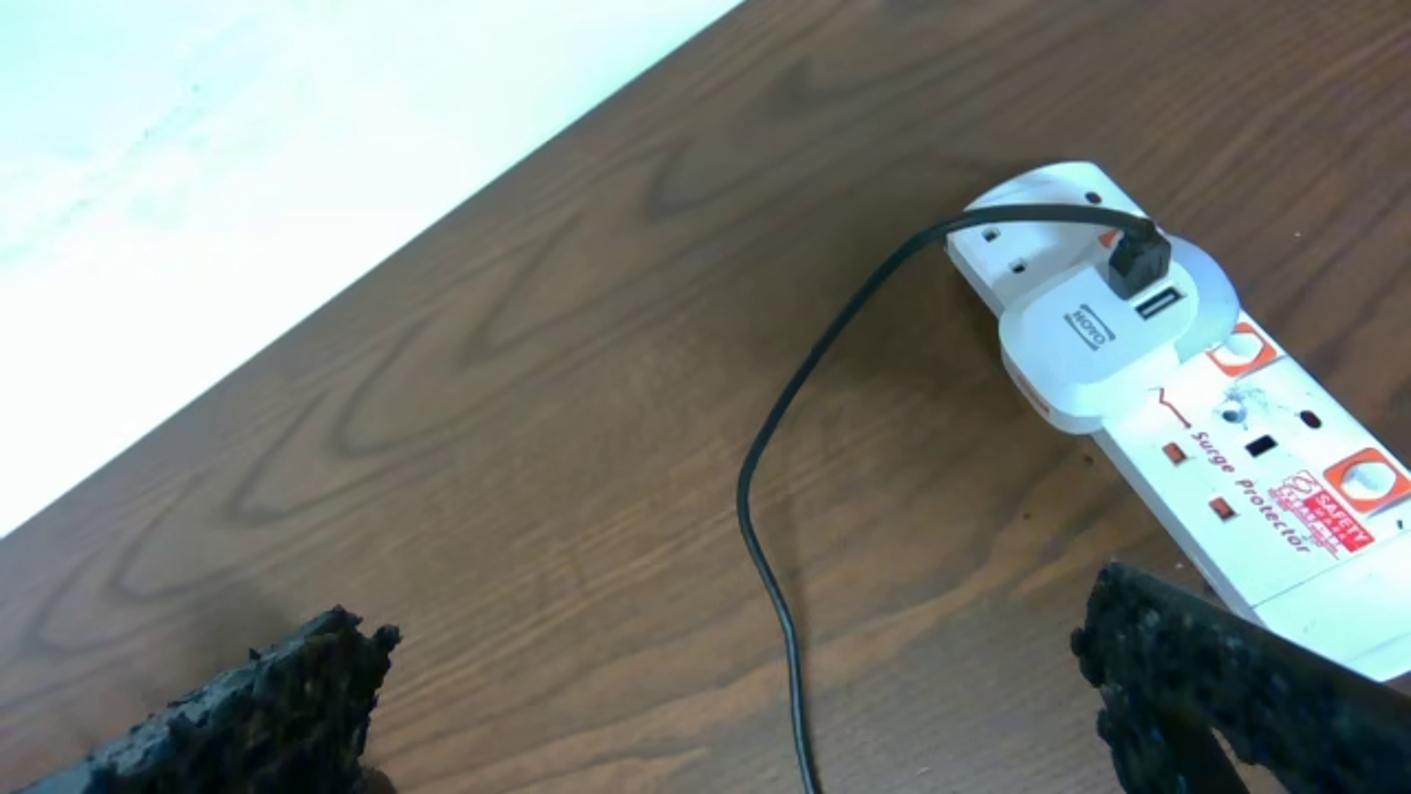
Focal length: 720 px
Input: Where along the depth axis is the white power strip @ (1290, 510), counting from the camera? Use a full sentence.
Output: The camera is separated from the white power strip @ (1290, 510) by 0.227 meters.
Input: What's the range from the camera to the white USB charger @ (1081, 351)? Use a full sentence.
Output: The distance from the camera to the white USB charger @ (1081, 351) is 0.236 meters.
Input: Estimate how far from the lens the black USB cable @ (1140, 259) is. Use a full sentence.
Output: Relative to the camera, the black USB cable @ (1140, 259) sits at a depth of 0.220 meters.
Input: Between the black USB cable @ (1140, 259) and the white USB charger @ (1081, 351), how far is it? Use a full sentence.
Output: As the crow flies, the white USB charger @ (1081, 351) to the black USB cable @ (1140, 259) is 0.034 meters.
